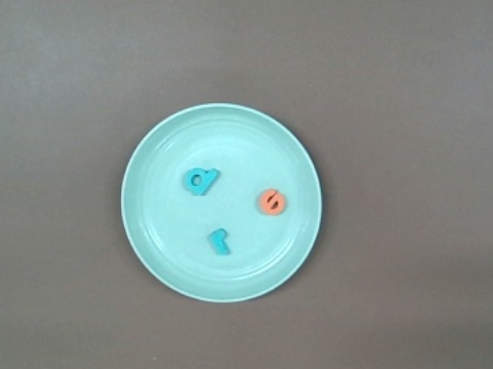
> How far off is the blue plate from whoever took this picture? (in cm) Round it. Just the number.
55
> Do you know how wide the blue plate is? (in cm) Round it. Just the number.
20
